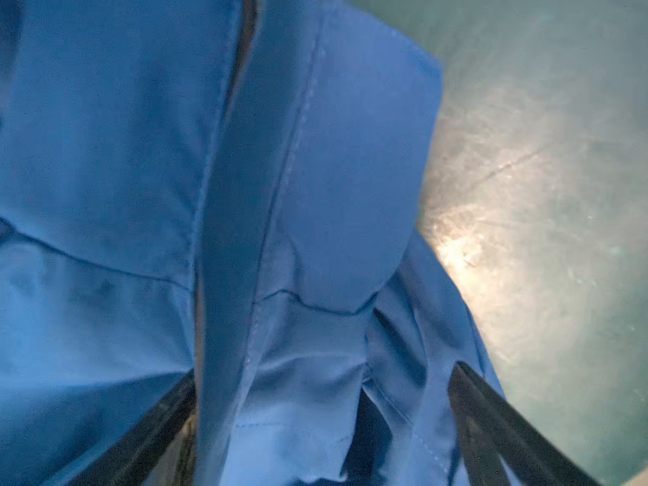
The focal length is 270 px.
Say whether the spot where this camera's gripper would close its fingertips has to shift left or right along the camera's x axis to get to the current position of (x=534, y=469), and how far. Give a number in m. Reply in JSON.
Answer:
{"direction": "right", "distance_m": 0.046}

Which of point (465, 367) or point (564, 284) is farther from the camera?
point (564, 284)

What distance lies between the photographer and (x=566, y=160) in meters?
0.102

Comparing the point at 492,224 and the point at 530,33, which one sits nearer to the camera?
the point at 530,33

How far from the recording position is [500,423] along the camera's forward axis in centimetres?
7.1

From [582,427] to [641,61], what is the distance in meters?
0.157

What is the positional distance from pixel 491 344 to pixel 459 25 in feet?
0.426

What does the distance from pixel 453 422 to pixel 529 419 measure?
0.098 m

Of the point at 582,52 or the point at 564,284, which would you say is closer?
the point at 582,52

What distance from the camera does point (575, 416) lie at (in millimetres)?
143

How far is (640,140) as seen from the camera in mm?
96

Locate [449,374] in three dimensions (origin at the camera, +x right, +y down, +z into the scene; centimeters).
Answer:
(5.8, 5.7, 13.0)

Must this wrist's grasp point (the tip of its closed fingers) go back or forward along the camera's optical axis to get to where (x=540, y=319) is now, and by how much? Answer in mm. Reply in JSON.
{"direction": "forward", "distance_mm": 30}

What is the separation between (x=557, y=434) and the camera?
0.486ft

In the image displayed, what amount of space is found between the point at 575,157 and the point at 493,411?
92 millimetres

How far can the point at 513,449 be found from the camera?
0.066 metres

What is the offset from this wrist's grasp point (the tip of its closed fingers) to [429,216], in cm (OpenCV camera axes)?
(4.7, -5.6, 2.0)

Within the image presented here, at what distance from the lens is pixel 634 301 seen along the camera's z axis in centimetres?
11.8

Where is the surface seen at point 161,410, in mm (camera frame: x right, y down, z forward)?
(-46, 44, 79)

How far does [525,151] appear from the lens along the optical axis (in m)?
0.103

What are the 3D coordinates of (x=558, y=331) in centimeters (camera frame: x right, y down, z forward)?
(10.8, 3.8, 12.8)

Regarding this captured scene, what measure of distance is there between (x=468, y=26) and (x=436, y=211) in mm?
63

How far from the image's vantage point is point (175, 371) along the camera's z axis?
0.467 feet

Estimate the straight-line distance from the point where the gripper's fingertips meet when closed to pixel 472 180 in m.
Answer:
0.093
